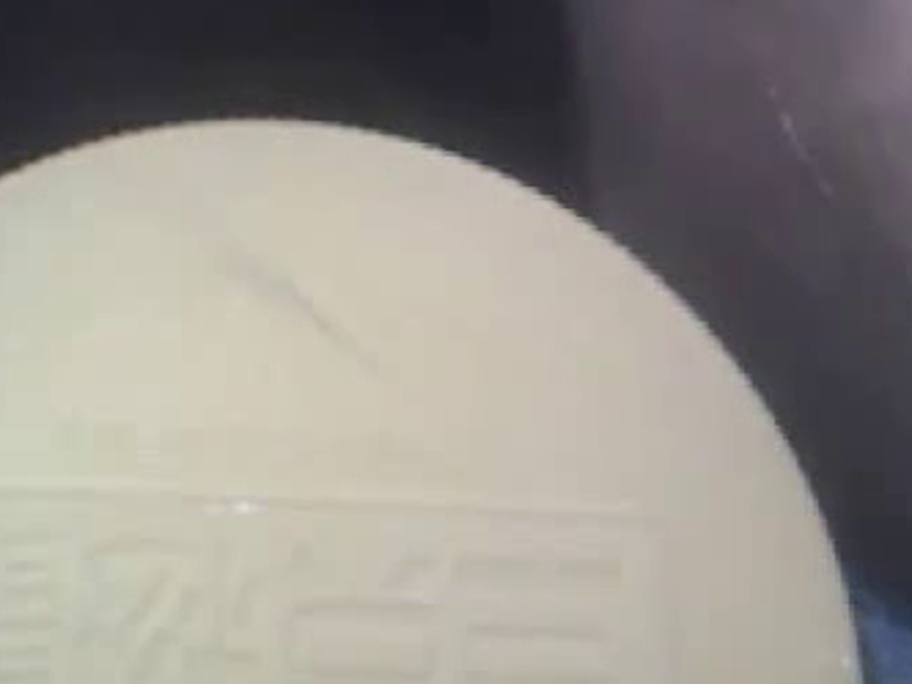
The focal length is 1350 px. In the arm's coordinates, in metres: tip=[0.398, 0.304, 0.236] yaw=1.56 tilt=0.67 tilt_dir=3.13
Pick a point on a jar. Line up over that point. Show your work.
Jar: at (256, 589)
Going straight down, the gripper lands at: (259, 640)
Offset right in the image ≈ -0.001 m
Offset up in the image ≈ 0.000 m
Image right, in the arm's axes = (cos(yaw), sin(yaw)) = (cos(1.56), sin(1.56)) = (0.011, 1.000)
Image up, in the arm's axes = (-sin(yaw), cos(yaw)) = (-1.000, 0.011)
Move = offset right × image right + offset up × image up = -0.001 × (0.011, 1.000) + 0.000 × (-1.000, 0.011) = (0.000, -0.001) m
Goal = tip + move = (0.398, 0.304) + (0.000, -0.001) = (0.398, 0.303) m
Distance to move = √(0.000² + (-0.001)²) = 0.001 m
Lined up already (within 0.02 m)? 0.001 < 0.02, so yes
